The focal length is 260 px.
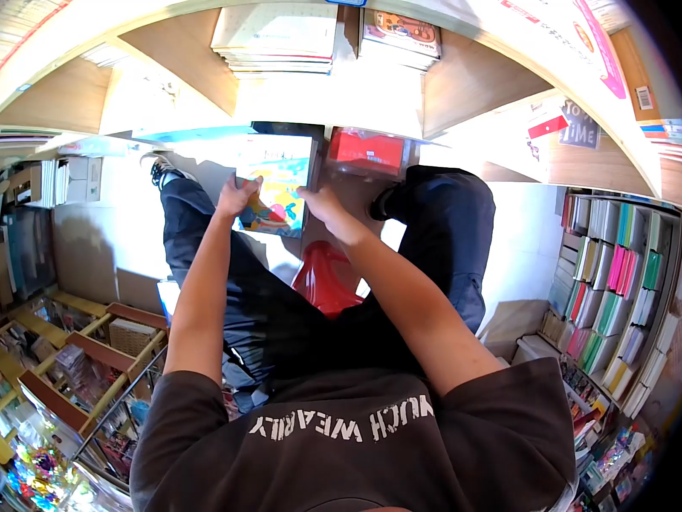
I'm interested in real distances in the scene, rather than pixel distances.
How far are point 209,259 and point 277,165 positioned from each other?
0.270 metres

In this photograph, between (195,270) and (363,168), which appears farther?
(363,168)

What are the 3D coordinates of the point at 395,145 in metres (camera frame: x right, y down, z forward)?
(0.164, -0.318, 0.704)

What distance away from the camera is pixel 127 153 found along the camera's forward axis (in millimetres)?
671

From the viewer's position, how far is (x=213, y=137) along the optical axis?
685 millimetres

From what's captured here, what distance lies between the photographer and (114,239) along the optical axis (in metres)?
0.925

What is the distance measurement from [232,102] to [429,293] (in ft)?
1.579

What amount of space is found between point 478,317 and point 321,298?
1.242ft

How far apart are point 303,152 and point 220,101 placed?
222 millimetres

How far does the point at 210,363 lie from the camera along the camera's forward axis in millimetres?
307

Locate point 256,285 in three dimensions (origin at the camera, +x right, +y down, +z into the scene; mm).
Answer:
(-178, 63, 534)

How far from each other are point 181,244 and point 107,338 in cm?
94.1

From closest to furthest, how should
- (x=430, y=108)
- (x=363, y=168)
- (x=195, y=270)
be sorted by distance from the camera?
(x=195, y=270), (x=430, y=108), (x=363, y=168)

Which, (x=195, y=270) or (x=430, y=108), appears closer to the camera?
(x=195, y=270)

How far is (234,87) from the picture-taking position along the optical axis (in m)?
0.406

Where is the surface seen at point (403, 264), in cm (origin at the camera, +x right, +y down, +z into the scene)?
(9.1, 1.2, 37.7)

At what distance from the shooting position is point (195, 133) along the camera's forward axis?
2.116ft

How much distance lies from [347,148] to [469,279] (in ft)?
1.567

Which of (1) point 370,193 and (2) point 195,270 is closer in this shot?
(2) point 195,270

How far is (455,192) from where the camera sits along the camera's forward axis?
45.1cm

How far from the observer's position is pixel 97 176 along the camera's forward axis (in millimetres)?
786

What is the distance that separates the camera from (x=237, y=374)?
1.459 ft

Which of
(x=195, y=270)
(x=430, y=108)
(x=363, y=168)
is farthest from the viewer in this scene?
(x=363, y=168)
